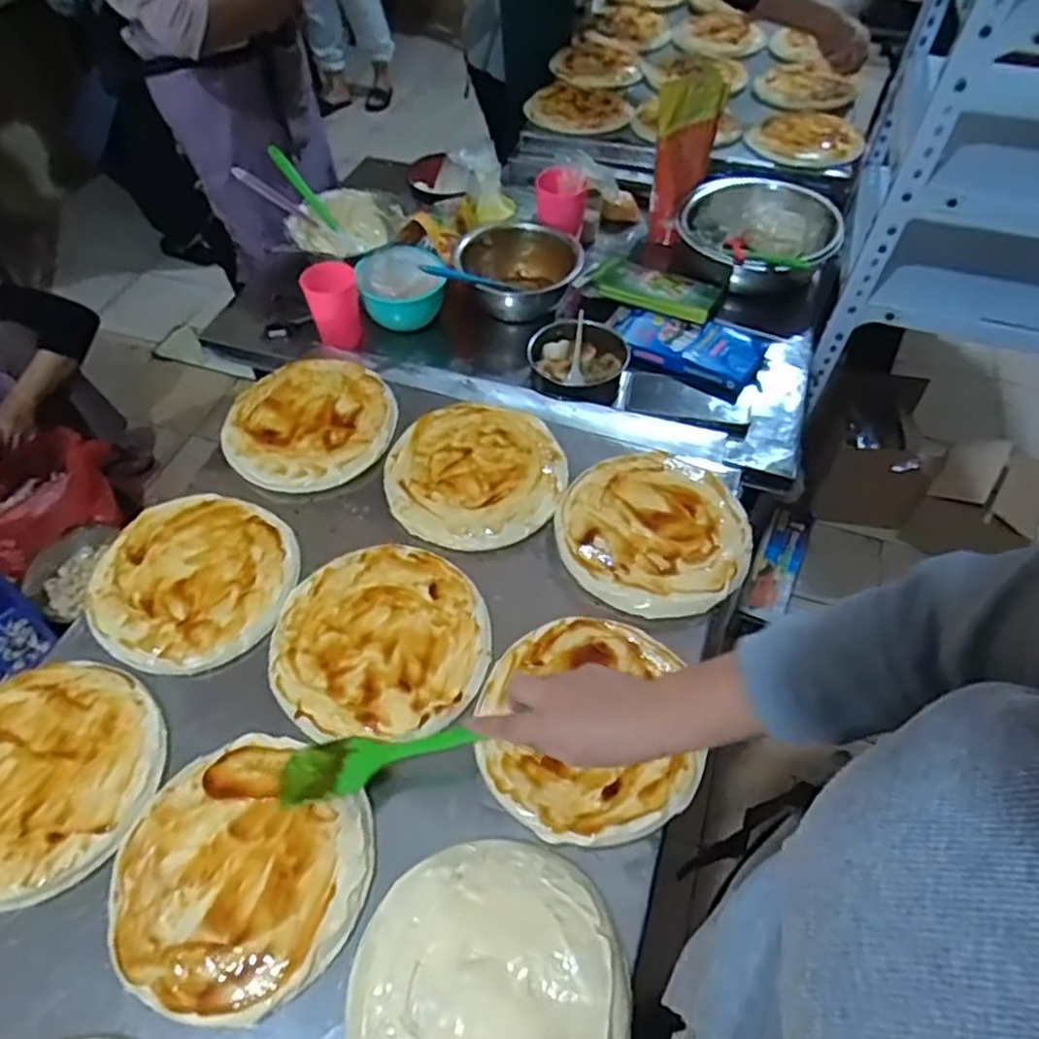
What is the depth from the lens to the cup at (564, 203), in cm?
112.9
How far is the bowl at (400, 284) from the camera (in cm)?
107.1
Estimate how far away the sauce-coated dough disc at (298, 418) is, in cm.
83.3
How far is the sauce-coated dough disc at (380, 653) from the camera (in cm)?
67.3
